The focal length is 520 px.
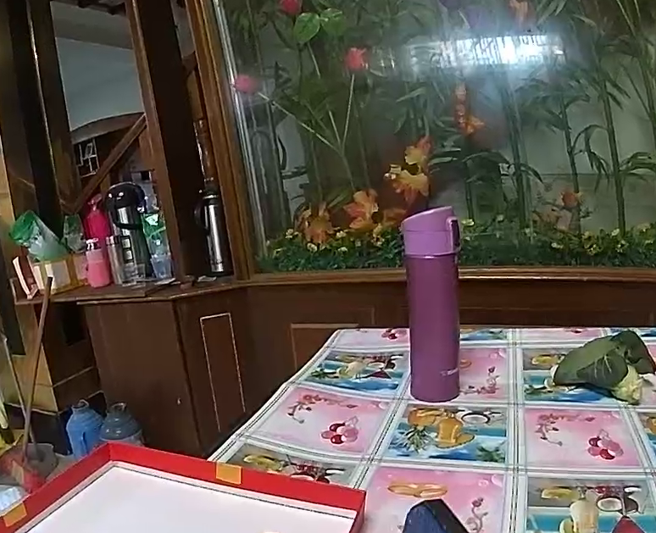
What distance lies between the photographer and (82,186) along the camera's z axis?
2222 millimetres

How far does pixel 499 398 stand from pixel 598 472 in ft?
0.64

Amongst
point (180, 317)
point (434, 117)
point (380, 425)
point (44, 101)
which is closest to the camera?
point (380, 425)

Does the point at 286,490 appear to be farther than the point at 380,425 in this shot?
No

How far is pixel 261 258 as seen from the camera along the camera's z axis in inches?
68.04

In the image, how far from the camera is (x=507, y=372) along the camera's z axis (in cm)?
67.1

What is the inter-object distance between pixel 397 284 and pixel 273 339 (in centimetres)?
46.0

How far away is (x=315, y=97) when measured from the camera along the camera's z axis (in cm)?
159.4

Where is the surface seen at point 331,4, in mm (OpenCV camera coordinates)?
(61, -818, 1499)

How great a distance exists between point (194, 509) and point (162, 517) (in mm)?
29

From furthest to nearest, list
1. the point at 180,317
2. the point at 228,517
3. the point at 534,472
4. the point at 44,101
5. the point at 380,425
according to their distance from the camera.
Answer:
the point at 44,101 > the point at 180,317 > the point at 380,425 > the point at 534,472 > the point at 228,517

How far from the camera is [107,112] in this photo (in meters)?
5.44

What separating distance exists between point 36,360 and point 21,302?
28.5cm

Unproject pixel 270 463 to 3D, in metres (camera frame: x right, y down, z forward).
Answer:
(-0.052, 0.192, 0.487)

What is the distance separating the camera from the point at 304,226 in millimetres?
1685

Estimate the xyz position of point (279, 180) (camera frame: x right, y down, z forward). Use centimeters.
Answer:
(-15.0, -28.3, 169.5)

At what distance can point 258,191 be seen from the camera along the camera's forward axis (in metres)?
1.72

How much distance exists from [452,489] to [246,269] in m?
1.35

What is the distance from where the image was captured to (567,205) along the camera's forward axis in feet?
4.68

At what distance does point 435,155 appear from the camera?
150.5cm

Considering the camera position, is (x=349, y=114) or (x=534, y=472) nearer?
(x=534, y=472)

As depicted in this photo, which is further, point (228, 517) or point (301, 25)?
point (301, 25)

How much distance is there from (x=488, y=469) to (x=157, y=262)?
5.277ft
